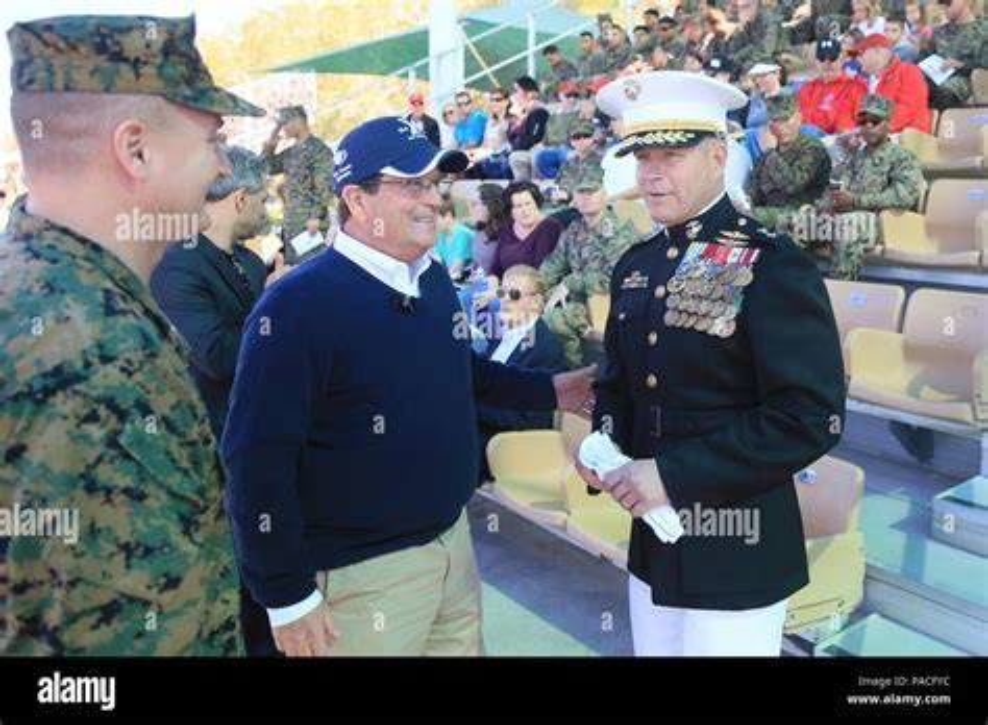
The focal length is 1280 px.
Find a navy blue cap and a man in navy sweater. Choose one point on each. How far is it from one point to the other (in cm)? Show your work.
Navy blue cap: at (390, 153), depth ≈ 234.8 cm
Man in navy sweater: at (369, 421), depth ≈ 227.8 cm
Gap across the image ≈ 49.0 cm
Depth gap = 234.8 - 227.8 = 7.0 cm
Distance = √(gap across the image² + depth gap²) = √(49.0² + 7.0²) = 49.5 cm
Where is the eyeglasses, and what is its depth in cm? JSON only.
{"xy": [422, 186], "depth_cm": 237.8}
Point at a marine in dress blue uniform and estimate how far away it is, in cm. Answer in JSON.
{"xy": [711, 384], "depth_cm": 221.8}
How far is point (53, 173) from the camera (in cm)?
169.1
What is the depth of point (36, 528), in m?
1.585
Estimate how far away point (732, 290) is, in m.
2.174
